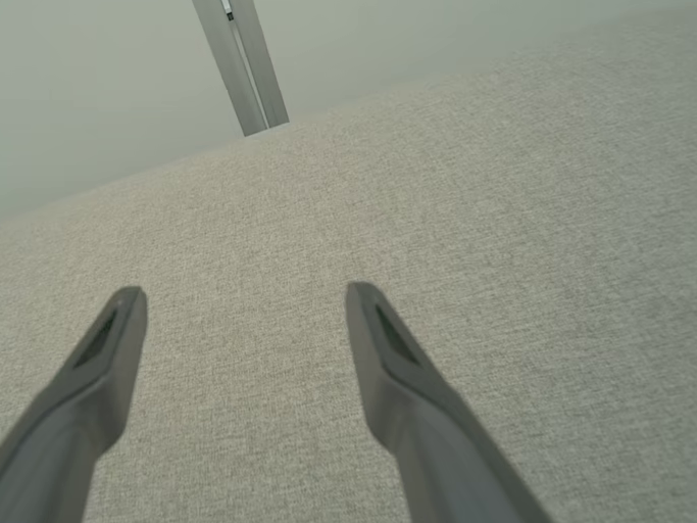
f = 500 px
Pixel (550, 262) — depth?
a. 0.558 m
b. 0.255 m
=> b.
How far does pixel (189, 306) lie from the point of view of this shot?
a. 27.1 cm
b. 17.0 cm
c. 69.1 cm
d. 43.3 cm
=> a.
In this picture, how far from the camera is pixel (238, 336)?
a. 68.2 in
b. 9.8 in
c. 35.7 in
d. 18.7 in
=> b.
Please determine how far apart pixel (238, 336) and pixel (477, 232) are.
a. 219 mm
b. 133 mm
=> b.
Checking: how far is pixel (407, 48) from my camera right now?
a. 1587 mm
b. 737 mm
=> b.
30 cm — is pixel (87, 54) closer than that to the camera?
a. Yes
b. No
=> b.
